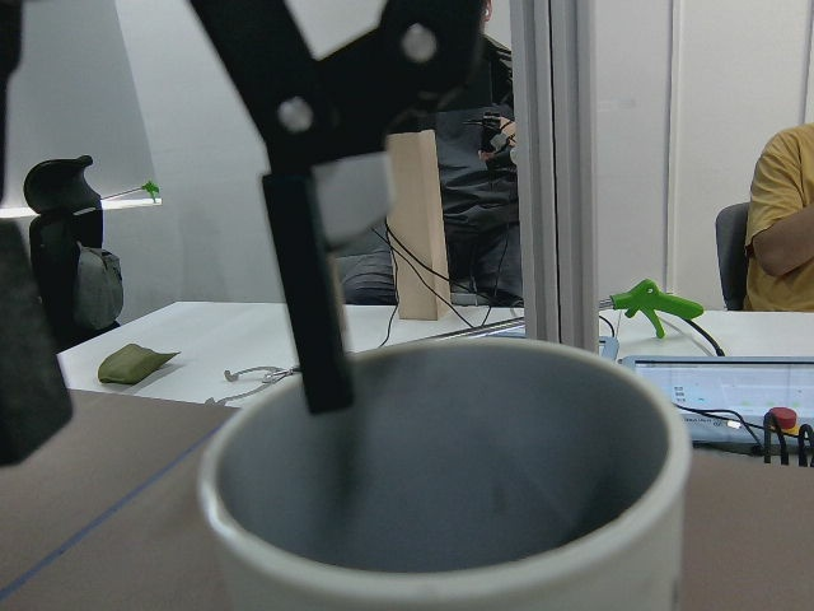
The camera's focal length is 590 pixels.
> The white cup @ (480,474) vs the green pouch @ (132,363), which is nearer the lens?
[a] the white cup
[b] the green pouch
[a] the white cup
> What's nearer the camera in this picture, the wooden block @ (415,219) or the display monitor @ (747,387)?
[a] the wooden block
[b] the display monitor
[b] the display monitor
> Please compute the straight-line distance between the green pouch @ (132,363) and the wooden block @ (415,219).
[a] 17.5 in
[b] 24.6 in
[b] 24.6 in
